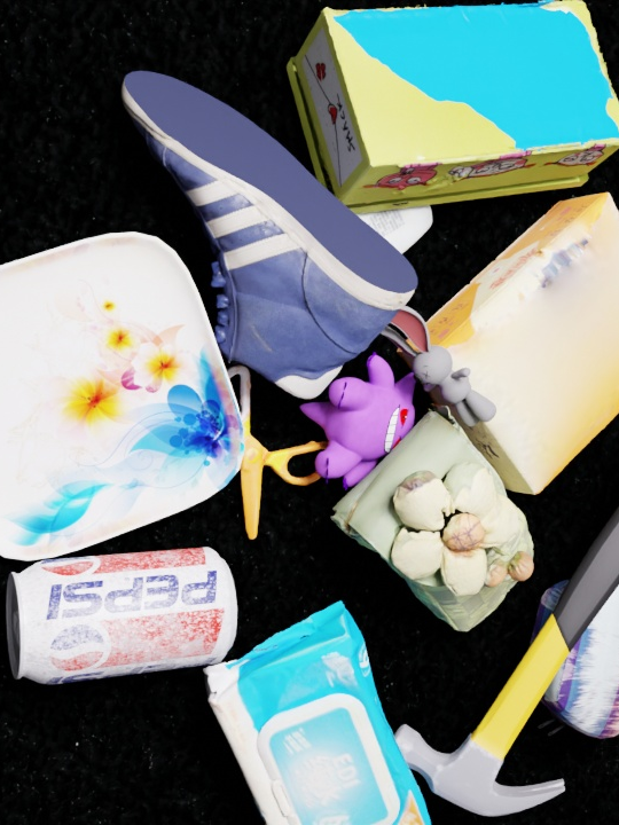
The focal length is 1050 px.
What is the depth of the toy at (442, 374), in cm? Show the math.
Endpoints: (392, 318), (486, 422)
True size ~ 9.8 cm
Size in the image = sqrt((486 - 392)**2 + (422 - 318)**2) = 140 px
Depth = focal length * true size / size in the image = 1050 * 9.8 / 140 = 73.5 cm
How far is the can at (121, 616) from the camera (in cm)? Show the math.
Endpoints: (5, 627), (237, 601)
True size ~ 15.2 cm
Size in the image = sqrt((237 - 5)**2 + (627 - 601)**2) = 233 px
Depth = focal length * true size / size in the image = 1050 * 15.2 / 233 = 68.5 cm
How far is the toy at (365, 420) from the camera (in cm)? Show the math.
Endpoints: (315, 470), (412, 374)
True size ~ 9.9 cm
Size in the image = sqrt((412 - 315)**2 + (470 - 374)**2) = 136 px
Depth = focal length * true size / size in the image = 1050 * 9.9 / 136 = 76.4 cm
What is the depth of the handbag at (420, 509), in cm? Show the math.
Endpoints: (382, 458), (512, 588)
True size ~ 13.2 cm
Size in the image = sqrt((512 - 382)**2 + (588 - 458)**2) = 184 px
Depth = focal length * true size / size in the image = 1050 * 13.2 / 184 = 75.3 cm
